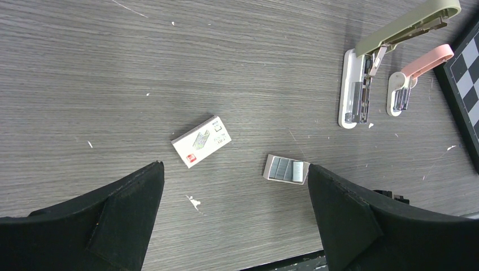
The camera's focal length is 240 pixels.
What's the physical length of the white-and-red box at column 200, row 142?
=> approx. 54 mm
Which of the stapler at column 403, row 79 and the white-and-red box at column 200, row 142 is at the greater distance from the camera?
=> the stapler
how wide is the white-and-red box at column 200, row 142, more than 20 mm?
=> yes
